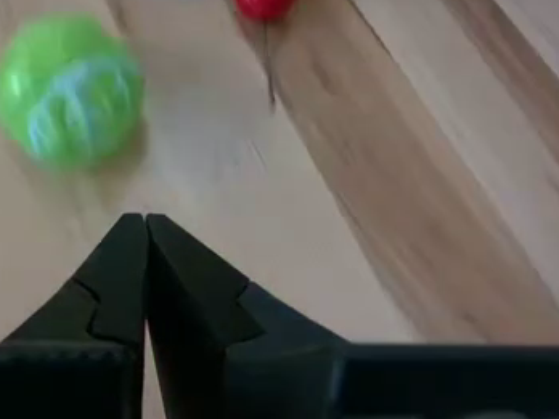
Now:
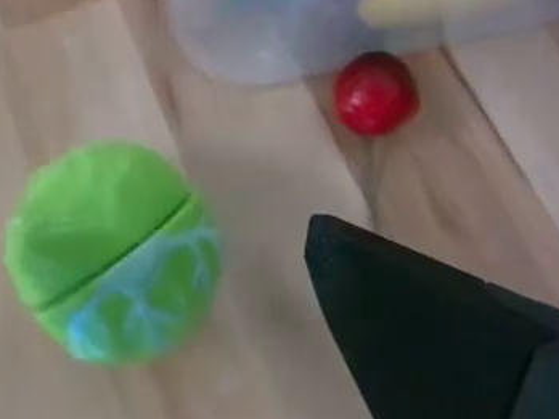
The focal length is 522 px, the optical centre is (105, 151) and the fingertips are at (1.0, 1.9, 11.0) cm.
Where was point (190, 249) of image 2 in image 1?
[117, 74]
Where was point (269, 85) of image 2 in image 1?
out of view
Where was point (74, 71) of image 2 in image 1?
out of view
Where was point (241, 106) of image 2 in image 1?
[172, 13]
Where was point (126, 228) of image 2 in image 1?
[67, 53]
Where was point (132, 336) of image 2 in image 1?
[72, 125]
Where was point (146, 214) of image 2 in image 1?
[82, 45]
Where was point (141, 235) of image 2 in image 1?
[76, 54]
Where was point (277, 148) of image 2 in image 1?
[199, 40]
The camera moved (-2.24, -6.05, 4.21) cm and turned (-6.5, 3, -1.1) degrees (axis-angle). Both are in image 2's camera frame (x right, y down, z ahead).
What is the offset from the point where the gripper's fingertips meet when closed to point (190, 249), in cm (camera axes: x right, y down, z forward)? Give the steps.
Match in image 1: (117, 74)
Lens distortion: small
Corrected for the turn = (117, 74) rotated by (6.5, -3, 1.1) degrees = (92, 12)
Shift in y = 12 - 249 = -237 px
Pixels from centre = 12 - 151 = -139 px
Depth = (focal length * move down - pixels from centre * move ahead) / shift = (522 * (-6.05) - (-139) * 4.21) / (-237) = (-3158.1 - (-585.19)) / (-237) = -2572.91 / (-237) = 10.9 cm
Right of the camera = (x - centre x) * depth / focal length = (190 - 105) * 10.9 / 522 = 1.8 cm
Down from the camera = (y - centre y) * depth / focal length = (249 - 151) * 10.9 / 522 = 2.0 cm
Offset = (right, down, depth) - fingertips = (1.8, 2.0, 10.9) - (1.0, 1.9, 11.0) = (0.8, 0.1, -0.1) cm
Is that point where the fingertips would close? yes
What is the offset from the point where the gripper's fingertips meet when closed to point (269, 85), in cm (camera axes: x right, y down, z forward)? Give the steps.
Match in image 1: out of view, so can't triangulate
Depth ≈ 15.1 cm
Right of the camera = (x - centre x) * depth / focal length = (269 - 105) * 15.1 / 522 = 4.7 cm
Down from the camera = (y - centre y) * depth / focal length = (85 - 151) * 15.1 / 522 = -1.9 cm
Offset = (right, down, depth) - fingertips = (4.7, -1.9, 15.1) - (1.0, 1.9, 11.0) = (3.7, -3.8, 4.1) cm
Is that point where the fingertips would close? no
